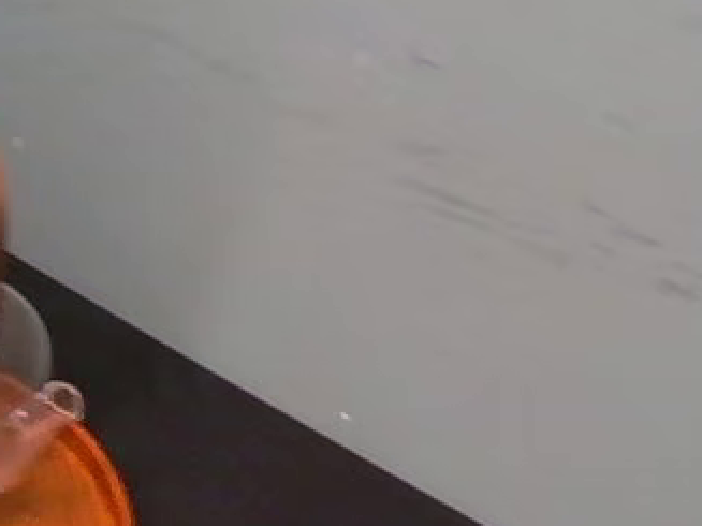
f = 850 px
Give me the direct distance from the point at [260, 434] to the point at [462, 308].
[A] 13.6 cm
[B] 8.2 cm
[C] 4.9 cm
A
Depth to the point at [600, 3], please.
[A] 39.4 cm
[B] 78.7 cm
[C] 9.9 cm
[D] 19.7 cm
A
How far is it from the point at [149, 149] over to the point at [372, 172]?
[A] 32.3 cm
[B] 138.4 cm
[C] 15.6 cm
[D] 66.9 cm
C
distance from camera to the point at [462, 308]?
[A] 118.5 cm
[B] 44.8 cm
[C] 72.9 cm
B
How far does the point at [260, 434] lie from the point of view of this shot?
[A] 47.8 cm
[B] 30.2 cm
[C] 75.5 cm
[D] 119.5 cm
A
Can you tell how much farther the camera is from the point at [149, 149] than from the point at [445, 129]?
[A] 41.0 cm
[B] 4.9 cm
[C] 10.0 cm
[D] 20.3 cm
C
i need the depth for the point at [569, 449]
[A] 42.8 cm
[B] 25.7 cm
A
